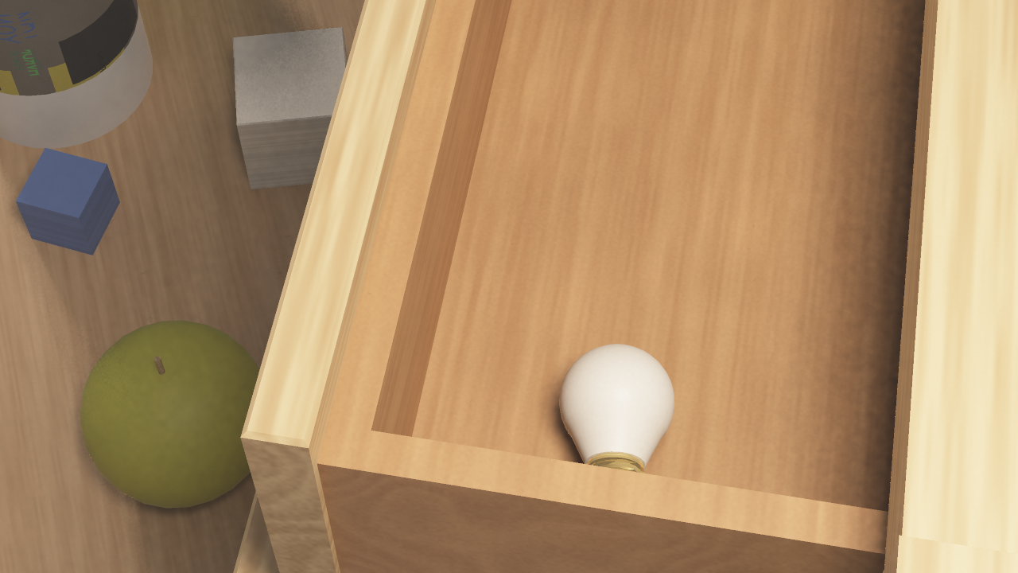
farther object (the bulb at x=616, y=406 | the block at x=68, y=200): the block
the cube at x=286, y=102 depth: 31.0 in
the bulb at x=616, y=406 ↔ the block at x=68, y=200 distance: 19.1 in
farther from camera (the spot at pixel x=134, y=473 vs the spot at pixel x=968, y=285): the spot at pixel x=134, y=473
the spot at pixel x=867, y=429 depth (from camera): 14.7 in
